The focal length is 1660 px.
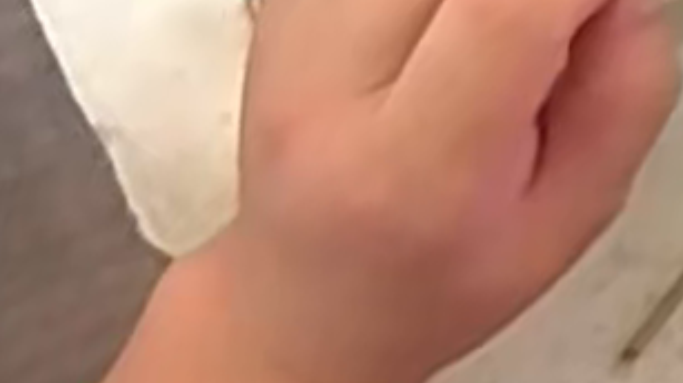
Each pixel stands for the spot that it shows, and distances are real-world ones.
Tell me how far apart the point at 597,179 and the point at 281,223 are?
0.064m

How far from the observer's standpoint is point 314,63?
317 mm

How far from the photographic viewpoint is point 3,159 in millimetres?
469

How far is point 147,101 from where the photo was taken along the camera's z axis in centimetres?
45.3

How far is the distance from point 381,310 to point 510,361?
0.375ft

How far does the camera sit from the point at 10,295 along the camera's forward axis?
465 mm

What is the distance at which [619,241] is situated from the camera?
434 mm

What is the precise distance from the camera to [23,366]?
464 mm

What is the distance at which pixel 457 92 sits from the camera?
11.58 inches

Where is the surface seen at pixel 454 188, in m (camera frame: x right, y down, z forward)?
(0.021, -0.001, 0.303)

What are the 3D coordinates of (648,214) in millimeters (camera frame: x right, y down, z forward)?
(81, 6, 432)

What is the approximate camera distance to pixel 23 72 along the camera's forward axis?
1.522ft

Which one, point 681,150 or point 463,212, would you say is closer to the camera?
point 463,212

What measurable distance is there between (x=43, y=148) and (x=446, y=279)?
6.88 inches

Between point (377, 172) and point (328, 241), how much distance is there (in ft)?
0.070

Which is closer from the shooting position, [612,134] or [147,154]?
[612,134]

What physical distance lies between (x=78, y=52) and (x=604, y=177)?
177 millimetres

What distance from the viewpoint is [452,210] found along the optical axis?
1.004 ft

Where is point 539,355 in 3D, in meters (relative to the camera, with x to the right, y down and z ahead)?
(0.052, 0.043, 0.437)

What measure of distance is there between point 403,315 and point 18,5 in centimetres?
17.8
